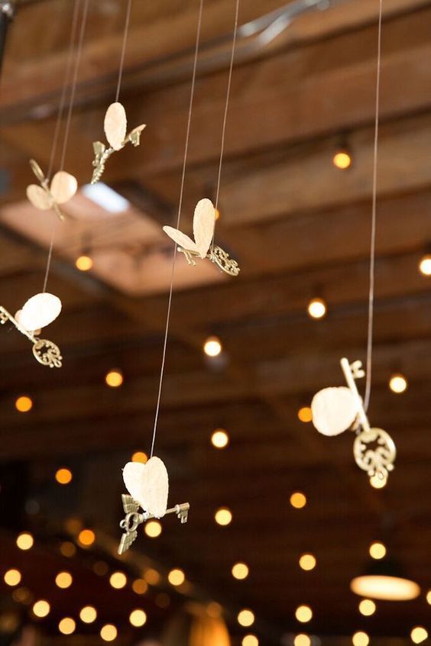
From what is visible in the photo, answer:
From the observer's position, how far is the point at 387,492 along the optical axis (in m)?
8.19

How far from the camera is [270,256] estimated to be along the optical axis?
4824 mm

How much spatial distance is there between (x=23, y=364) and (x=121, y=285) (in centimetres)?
190

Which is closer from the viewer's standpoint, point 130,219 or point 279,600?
point 130,219

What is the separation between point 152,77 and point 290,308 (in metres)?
2.00

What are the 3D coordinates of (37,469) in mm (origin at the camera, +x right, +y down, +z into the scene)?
(-1572, 1289, 8930)

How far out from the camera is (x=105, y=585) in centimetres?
866

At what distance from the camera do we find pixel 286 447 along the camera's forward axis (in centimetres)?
774

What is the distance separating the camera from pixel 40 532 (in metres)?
8.13

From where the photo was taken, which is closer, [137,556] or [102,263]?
[102,263]

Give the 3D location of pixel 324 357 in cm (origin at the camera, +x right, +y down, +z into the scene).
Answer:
(67, 21, 623)

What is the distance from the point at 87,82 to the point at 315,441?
419 cm

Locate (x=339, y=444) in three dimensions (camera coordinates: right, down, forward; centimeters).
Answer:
(90, 88, 738)

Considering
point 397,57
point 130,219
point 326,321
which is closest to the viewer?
point 397,57

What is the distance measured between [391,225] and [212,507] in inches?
200

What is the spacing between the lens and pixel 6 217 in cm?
468

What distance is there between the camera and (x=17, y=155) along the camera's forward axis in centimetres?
439

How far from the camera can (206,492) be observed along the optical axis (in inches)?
346

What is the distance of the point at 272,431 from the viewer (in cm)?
745

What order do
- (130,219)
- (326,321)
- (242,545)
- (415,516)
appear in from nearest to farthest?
(130,219), (326,321), (415,516), (242,545)

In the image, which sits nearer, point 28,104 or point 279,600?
point 28,104

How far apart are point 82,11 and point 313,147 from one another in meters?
1.24

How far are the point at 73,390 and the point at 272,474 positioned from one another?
2.07 meters
